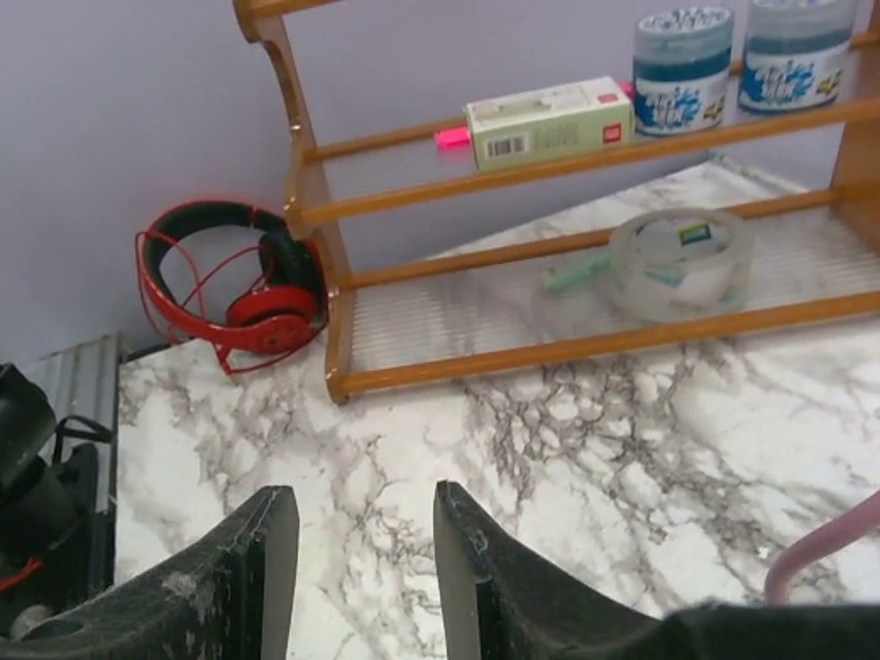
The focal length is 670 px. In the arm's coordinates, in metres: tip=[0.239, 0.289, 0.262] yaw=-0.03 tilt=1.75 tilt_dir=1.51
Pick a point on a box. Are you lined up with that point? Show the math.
Box: pixel (549, 122)
Spot straight below the gripper: below the image
Error right in the image ≈ 0.114 m
Error up in the image ≈ 0.390 m
Image right, in the arm's axes = (cos(yaw), sin(yaw)) = (cos(-0.03), sin(-0.03)) = (1.000, -0.030)
Image up, in the arm's axes = (-sin(yaw), cos(yaw)) = (0.030, 1.000)
Move = error right * image right + error up * image up = 0.114 * (1.000, -0.030) + 0.390 * (0.030, 1.000) = (0.126, 0.387) m
New position = tip + move = (0.239, 0.289) + (0.126, 0.387) = (0.365, 0.676) m
Distance to move = sqrt(0.126^2 + 0.387^2) = 0.407 m
Lined up (within 0.02 m)? 0.407 >= 0.02, so no
